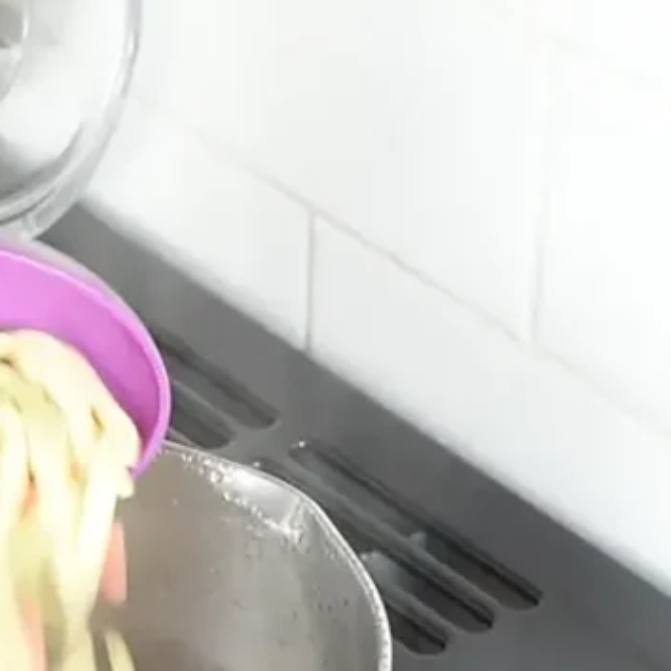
- 3D dist the point at (465, 2) to the cooktop ventilation slot at pixel (406, 554) (millimetres): 133
- Distance (the point at (78, 518), the point at (72, 421)) (millimetres): 22
- range to the cooktop ventilation slot at pixel (406, 554) (millimetres): 969
- estimated depth of the point at (78, 518) (millimetres): 881
- farther from lens, the point at (326, 262) or the point at (72, 421): point at (326, 262)
